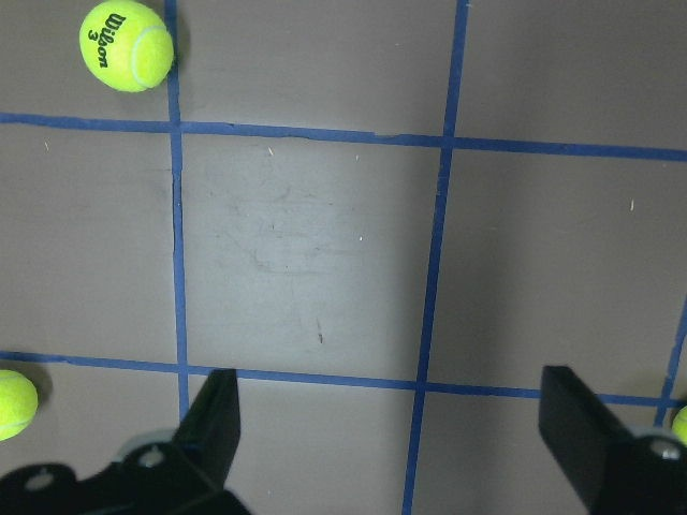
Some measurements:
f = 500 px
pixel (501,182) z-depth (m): 0.442
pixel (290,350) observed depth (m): 0.494
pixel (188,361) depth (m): 0.502
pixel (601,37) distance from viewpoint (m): 0.407
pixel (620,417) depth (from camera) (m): 0.500
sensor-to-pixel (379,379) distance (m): 0.499
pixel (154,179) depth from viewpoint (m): 0.453
